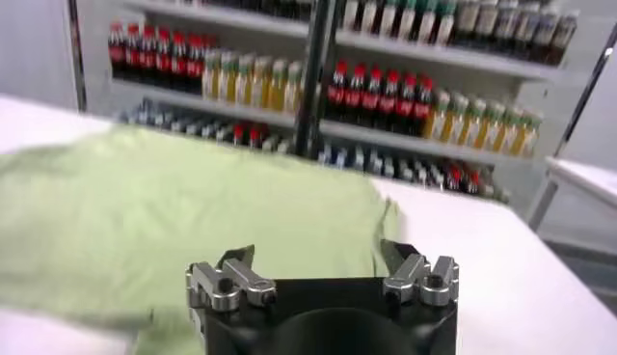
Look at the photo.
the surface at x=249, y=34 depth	132 centimetres.
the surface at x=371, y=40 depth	120 centimetres.
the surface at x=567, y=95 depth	123 centimetres.
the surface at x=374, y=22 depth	119 centimetres.
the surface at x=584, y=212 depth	209 centimetres.
